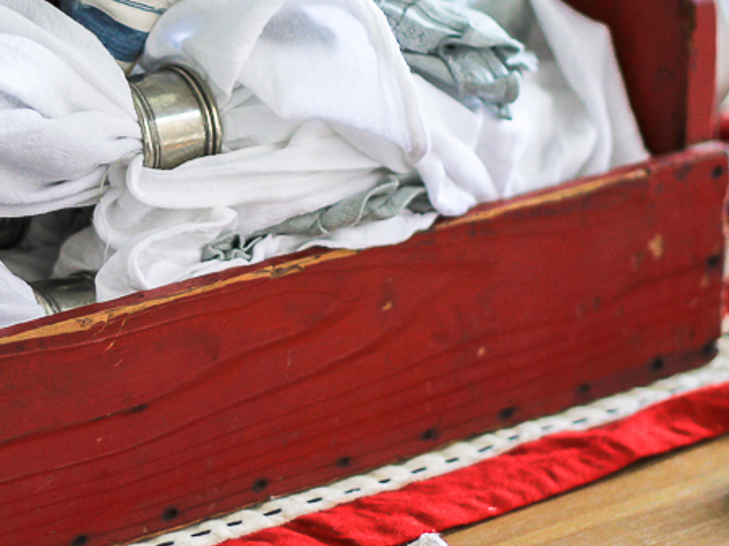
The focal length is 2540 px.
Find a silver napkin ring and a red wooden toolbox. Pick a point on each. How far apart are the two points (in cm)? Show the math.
Silver napkin ring: at (175, 117), depth ≈ 95.7 cm
Red wooden toolbox: at (132, 379), depth ≈ 92.8 cm
Offset in the image plane ≈ 9.7 cm
Depth offset = 95.7 - 92.8 = 2.9 cm
Total distance = √(offset in the image plane² + depth offset²) = √(9.7² + 2.9²) = 10.1 cm
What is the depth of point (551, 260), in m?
1.035
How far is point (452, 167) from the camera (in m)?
1.000
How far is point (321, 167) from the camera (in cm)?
97.6
